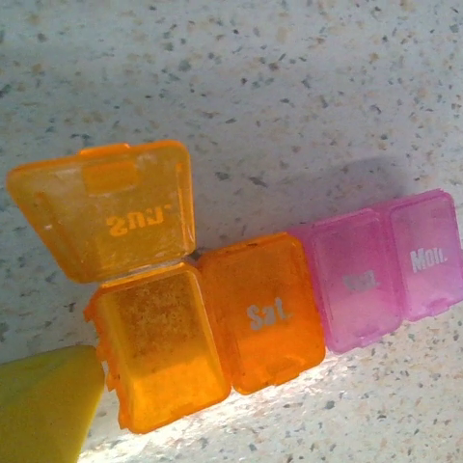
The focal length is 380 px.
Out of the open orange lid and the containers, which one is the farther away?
The containers is farther.
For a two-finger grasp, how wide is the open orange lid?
Around 3 centimetres across.
